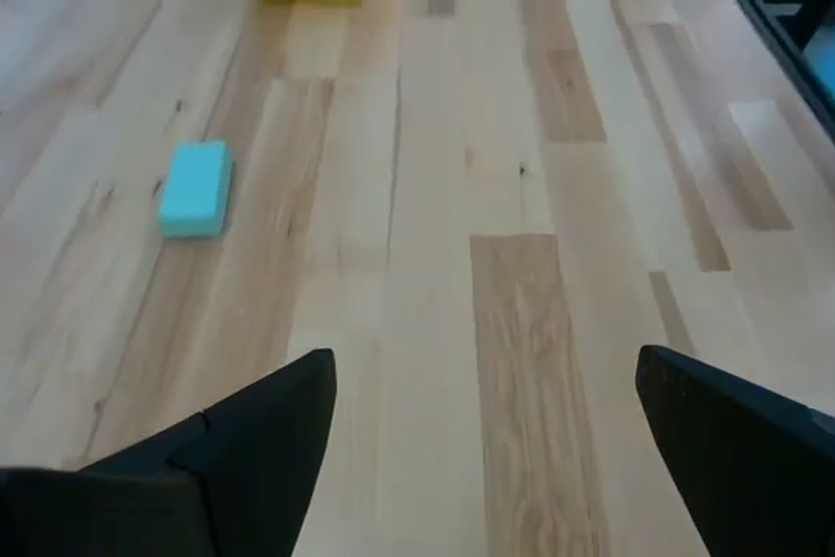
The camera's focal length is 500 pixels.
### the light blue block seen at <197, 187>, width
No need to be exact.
3 cm

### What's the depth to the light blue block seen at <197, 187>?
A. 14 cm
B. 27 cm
B. 27 cm

